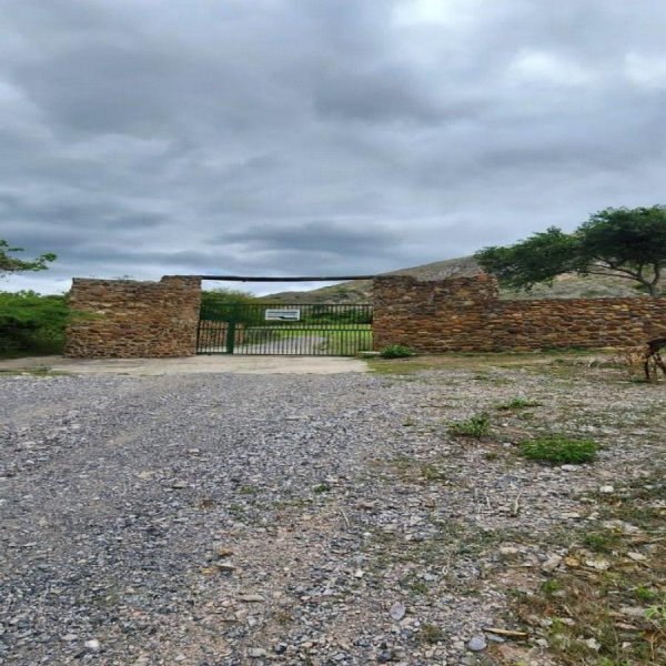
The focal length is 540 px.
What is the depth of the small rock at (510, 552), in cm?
275.8
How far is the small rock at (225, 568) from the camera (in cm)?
267.2
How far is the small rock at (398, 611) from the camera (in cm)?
225.6
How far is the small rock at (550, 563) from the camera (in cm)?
261.4
